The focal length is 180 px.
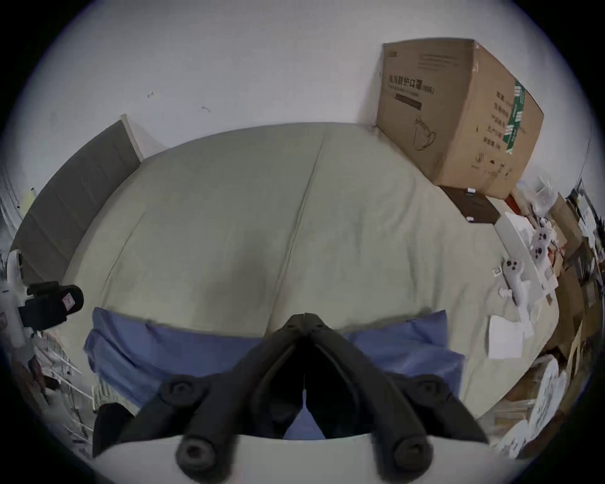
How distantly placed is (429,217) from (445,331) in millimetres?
269

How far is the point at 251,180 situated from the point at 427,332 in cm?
50.1

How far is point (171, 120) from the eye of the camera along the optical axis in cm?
69.4

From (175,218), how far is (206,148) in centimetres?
48.1

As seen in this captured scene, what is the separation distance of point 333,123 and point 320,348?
99.5cm

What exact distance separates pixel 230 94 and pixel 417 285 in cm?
107.5

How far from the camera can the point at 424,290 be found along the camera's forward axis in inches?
9.78

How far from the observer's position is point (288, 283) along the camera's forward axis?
0.882ft

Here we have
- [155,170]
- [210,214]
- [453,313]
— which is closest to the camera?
[453,313]

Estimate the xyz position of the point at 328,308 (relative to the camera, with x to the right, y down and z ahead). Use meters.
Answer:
(0.038, 0.095, 0.243)

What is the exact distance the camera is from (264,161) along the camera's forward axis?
51.9 centimetres

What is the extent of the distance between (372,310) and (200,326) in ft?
0.853

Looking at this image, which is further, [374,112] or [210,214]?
[374,112]

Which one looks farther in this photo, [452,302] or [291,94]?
[291,94]

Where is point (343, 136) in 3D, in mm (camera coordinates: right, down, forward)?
(172, -444, 653)

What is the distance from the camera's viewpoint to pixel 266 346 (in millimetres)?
68

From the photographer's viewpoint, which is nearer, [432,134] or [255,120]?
[432,134]

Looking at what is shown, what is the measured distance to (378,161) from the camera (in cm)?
51.1

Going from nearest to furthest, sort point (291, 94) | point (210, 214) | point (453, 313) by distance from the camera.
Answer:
point (453, 313) → point (210, 214) → point (291, 94)

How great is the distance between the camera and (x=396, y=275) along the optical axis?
26.9 centimetres

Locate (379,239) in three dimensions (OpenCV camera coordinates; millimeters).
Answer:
(145, -6, 316)

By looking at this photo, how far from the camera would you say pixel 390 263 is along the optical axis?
0.283m

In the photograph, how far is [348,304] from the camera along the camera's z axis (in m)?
0.245
